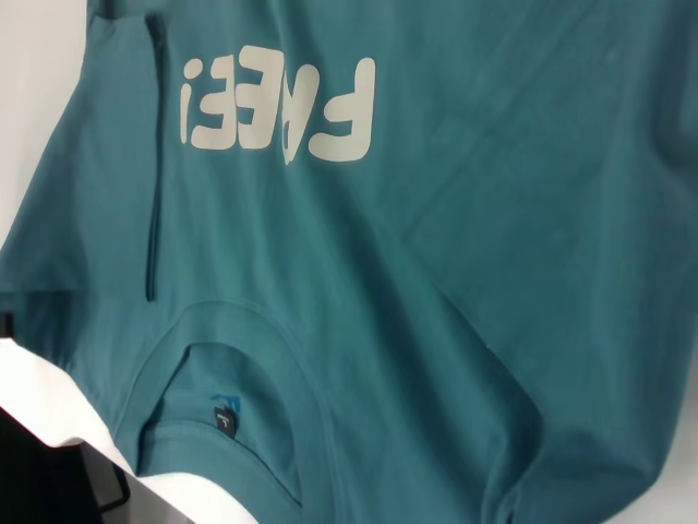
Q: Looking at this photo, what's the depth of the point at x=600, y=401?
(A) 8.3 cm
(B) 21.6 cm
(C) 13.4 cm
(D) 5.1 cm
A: (B)
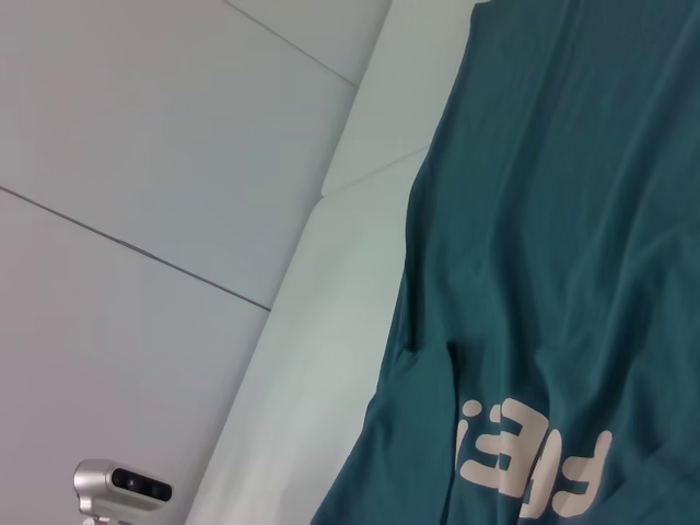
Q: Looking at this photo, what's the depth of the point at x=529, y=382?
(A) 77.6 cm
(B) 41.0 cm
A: (B)
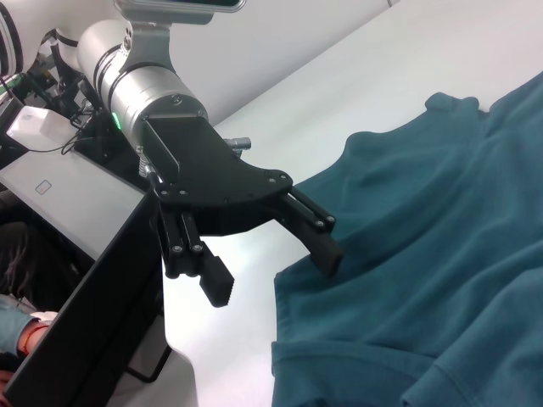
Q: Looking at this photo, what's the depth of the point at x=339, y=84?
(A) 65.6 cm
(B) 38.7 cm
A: (A)
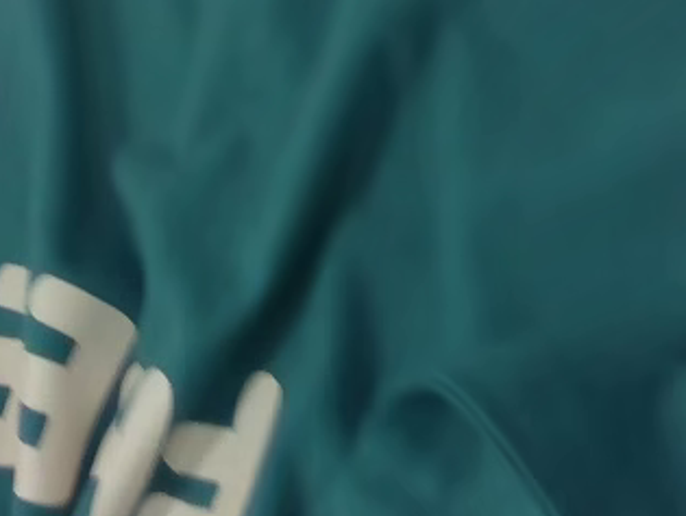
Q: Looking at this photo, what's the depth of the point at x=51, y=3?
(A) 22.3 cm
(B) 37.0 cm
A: (B)
